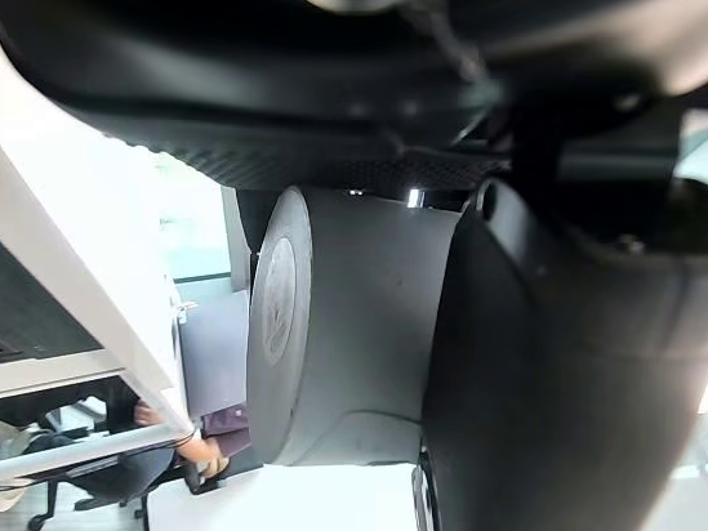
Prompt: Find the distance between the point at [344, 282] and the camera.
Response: Somewhere near 6.8 centimeters.

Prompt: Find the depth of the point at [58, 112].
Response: Roughly 33.2 centimeters.

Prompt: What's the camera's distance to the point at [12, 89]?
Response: Maybe 24.0 centimeters.

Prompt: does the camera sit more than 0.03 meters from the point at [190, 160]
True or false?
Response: True.

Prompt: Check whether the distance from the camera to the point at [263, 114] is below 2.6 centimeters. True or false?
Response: False.

